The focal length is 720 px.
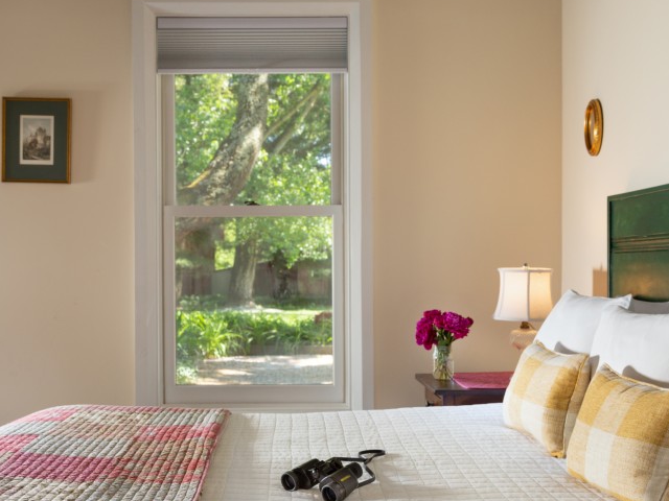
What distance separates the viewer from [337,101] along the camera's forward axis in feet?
11.6

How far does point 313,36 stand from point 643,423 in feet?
8.11

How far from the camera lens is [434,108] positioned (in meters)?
3.39

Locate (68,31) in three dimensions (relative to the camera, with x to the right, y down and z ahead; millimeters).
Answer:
(-1231, -1013, 3295)

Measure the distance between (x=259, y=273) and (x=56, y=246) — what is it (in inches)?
37.6

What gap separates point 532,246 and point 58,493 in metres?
2.52

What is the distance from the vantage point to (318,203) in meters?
3.53

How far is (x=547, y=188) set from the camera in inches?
134

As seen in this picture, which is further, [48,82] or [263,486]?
[48,82]

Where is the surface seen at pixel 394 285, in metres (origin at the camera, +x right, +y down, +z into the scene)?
(0.28, 0.16, 3.37)

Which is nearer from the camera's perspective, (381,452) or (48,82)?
(381,452)

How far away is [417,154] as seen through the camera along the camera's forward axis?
3.38 m

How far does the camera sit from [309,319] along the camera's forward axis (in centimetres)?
352

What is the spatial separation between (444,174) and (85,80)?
1.73m

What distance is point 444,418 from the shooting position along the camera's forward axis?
2303 mm

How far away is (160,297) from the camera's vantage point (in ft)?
11.2

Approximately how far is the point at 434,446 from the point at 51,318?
2.08 m

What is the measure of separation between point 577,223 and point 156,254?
1.91 m

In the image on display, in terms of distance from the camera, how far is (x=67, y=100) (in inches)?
129

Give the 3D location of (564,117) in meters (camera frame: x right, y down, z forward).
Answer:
(1.07, -0.62, 3.40)
